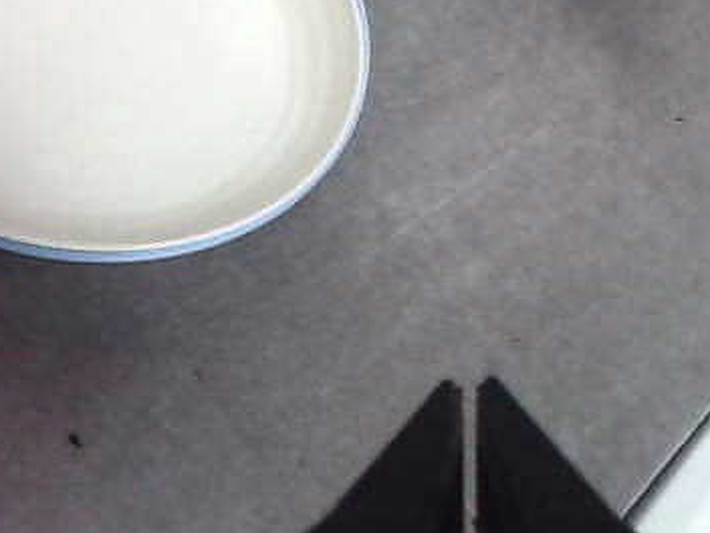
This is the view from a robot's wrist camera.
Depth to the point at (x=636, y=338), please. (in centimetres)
About 39.9 centimeters.

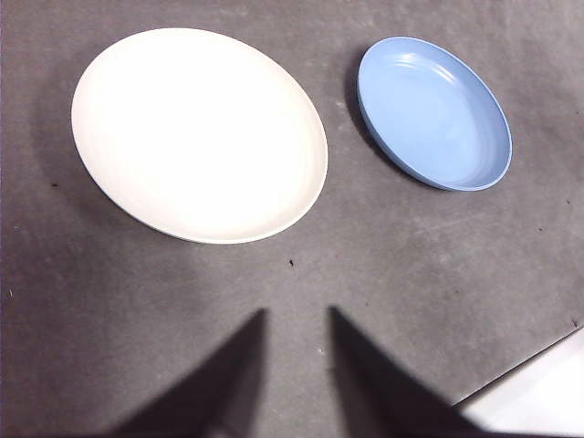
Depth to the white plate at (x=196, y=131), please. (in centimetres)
About 35.3 centimeters.

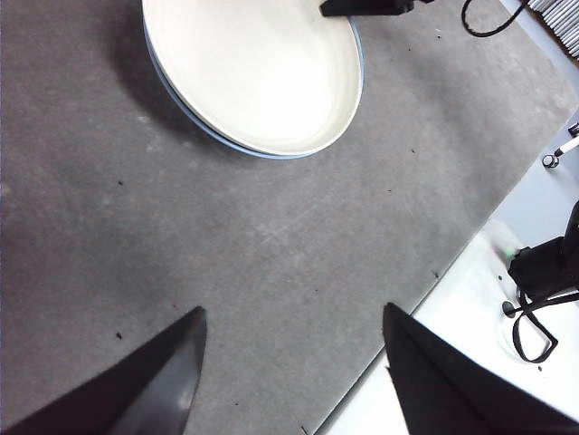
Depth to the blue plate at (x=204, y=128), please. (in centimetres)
About 33.9 centimeters.

